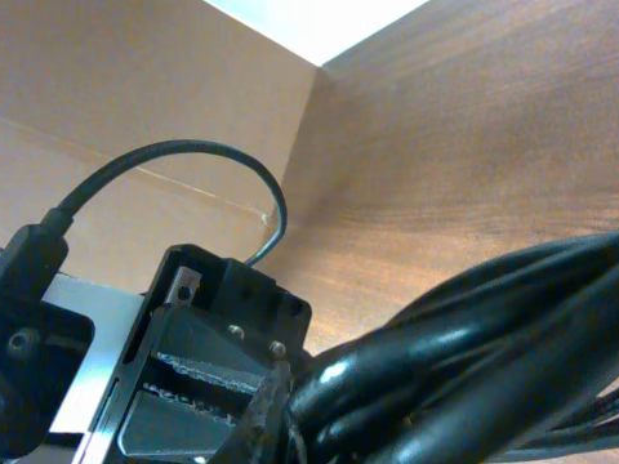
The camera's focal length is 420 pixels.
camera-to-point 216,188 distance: 974 mm
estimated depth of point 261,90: 1009 mm
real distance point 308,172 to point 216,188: 220 mm
